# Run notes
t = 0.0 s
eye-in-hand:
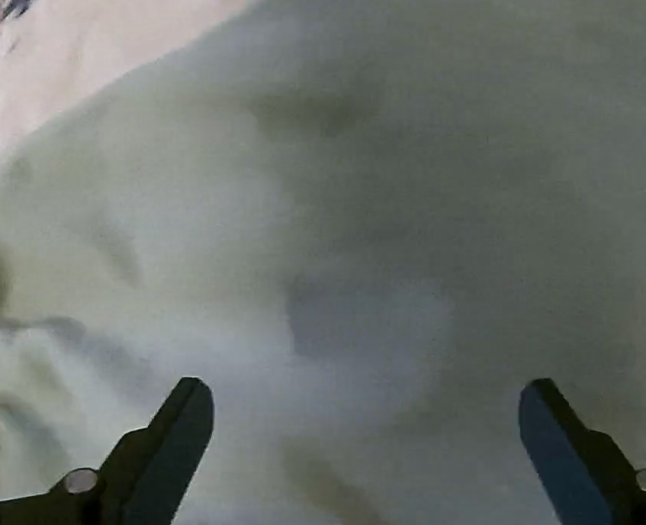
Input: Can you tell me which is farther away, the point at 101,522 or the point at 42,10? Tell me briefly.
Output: The point at 42,10.
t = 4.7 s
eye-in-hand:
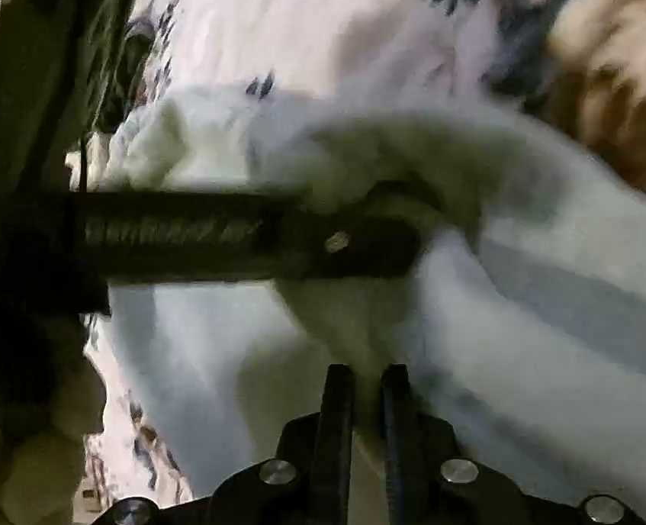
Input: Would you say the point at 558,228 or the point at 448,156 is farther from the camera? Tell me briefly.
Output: My answer is the point at 448,156.
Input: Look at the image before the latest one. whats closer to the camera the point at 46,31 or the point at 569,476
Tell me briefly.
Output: The point at 569,476 sits closer.
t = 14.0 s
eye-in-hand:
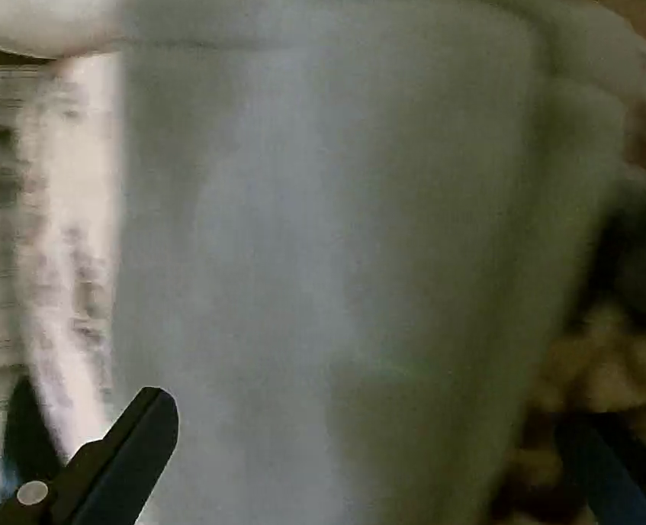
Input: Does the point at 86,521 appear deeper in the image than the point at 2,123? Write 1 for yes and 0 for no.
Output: 0
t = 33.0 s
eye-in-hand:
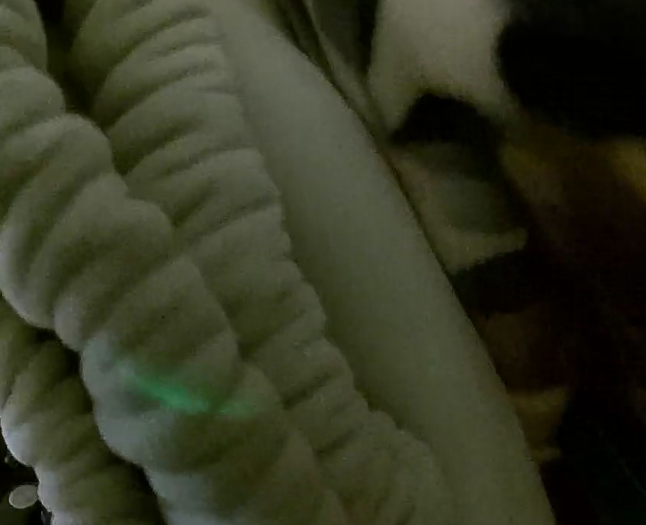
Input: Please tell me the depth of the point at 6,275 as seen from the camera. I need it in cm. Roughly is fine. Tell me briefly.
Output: Looks like 5 cm.
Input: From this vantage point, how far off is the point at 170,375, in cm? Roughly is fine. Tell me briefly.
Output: About 5 cm.
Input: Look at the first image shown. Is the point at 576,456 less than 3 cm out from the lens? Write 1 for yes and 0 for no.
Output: 0
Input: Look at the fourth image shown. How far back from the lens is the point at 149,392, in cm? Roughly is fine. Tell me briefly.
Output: Depth: 5 cm.
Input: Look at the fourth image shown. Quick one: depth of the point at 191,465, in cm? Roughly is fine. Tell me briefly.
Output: It's roughly 5 cm from the lens.
